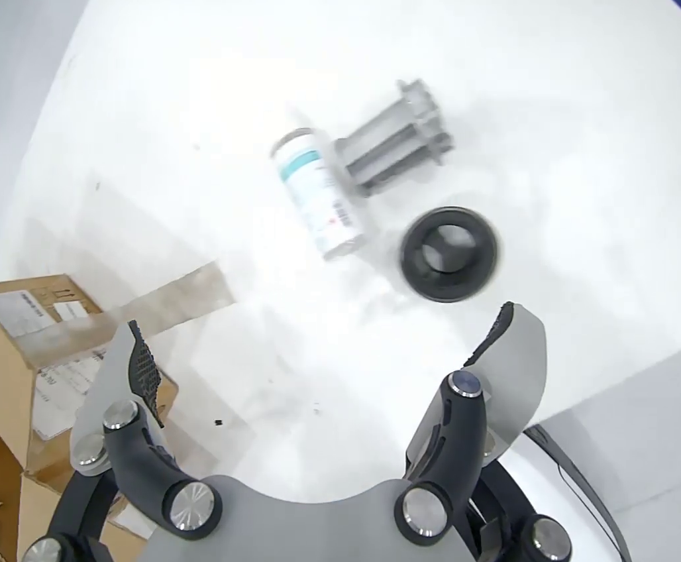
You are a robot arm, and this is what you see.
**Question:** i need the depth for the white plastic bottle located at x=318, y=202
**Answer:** Around 22.9 cm.

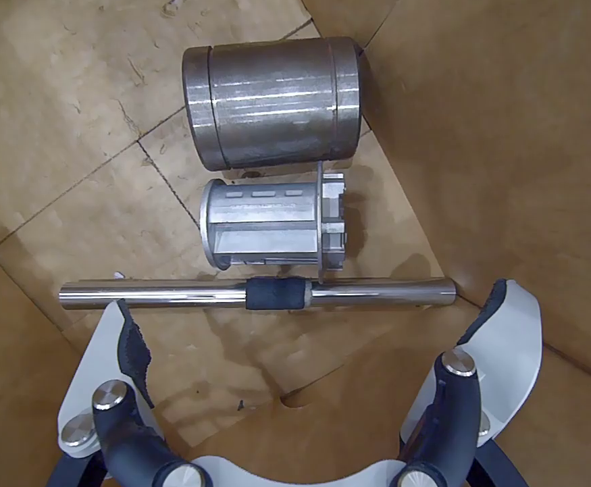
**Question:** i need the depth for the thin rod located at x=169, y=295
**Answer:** Around 17.7 cm.

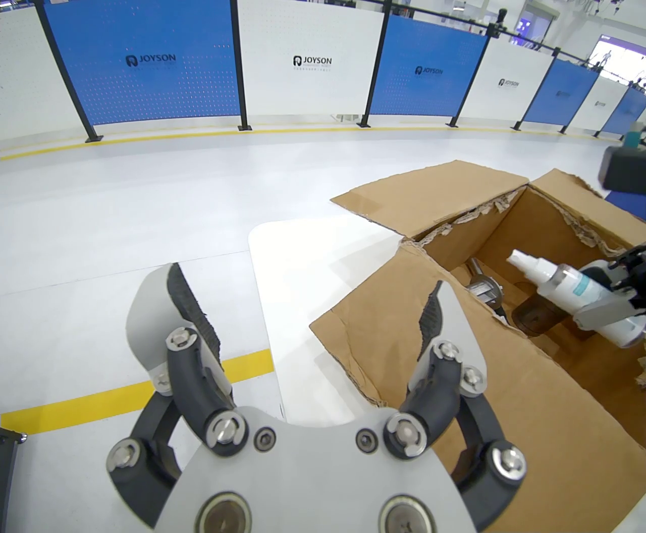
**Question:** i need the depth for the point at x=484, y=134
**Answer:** Around 327.8 cm.

